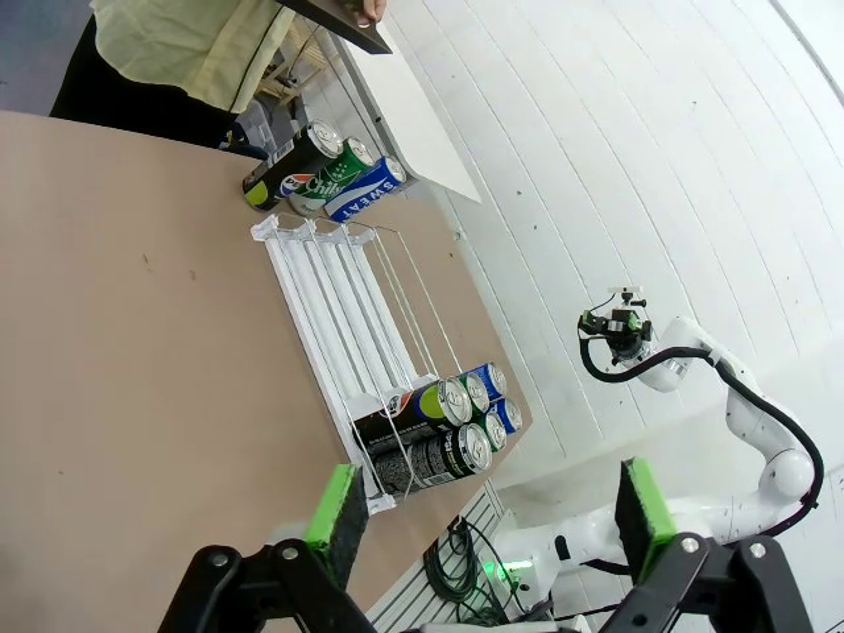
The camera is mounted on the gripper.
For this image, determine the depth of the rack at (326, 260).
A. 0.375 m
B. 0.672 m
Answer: B. 0.672 m
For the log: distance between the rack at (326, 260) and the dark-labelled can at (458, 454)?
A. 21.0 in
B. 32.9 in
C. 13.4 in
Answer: C. 13.4 in
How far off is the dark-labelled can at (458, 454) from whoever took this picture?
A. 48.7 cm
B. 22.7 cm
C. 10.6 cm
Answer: A. 48.7 cm
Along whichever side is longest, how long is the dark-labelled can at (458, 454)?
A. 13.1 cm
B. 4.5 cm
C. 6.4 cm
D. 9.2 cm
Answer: A. 13.1 cm
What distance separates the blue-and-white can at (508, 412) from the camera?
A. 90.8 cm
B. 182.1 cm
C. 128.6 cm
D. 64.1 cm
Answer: D. 64.1 cm
